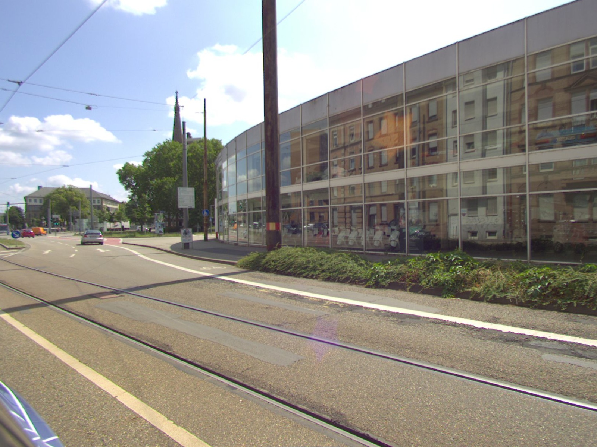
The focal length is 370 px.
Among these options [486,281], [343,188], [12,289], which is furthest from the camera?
[343,188]

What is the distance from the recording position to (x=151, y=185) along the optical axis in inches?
2949

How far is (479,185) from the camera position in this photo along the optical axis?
12.6 meters

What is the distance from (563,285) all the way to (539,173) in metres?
6.60

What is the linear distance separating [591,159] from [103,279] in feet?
45.7

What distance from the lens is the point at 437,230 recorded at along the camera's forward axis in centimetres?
1759

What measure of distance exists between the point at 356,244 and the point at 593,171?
8.89m

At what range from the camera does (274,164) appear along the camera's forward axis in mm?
26168

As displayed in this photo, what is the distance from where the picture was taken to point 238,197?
967 inches

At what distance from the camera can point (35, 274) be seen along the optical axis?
40.5 feet

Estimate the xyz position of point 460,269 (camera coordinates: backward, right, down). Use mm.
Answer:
(-7419, 3299, 910)

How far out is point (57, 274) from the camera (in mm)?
12053

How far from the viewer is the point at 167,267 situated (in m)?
14.2

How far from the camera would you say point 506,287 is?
6.60 meters

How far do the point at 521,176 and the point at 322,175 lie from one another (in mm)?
10775

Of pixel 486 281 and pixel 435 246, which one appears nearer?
pixel 486 281

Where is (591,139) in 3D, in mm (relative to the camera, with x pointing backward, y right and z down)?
(-9977, 8136, -2284)

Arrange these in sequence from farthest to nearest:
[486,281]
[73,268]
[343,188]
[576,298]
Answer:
[343,188] > [73,268] > [486,281] > [576,298]

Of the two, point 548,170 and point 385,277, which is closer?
point 385,277

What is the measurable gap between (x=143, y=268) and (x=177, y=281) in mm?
4332

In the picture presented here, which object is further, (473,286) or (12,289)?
(12,289)

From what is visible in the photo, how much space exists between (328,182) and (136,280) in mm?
9150

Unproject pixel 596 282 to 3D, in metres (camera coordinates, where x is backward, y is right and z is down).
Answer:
(-5.81, 4.82, 0.92)
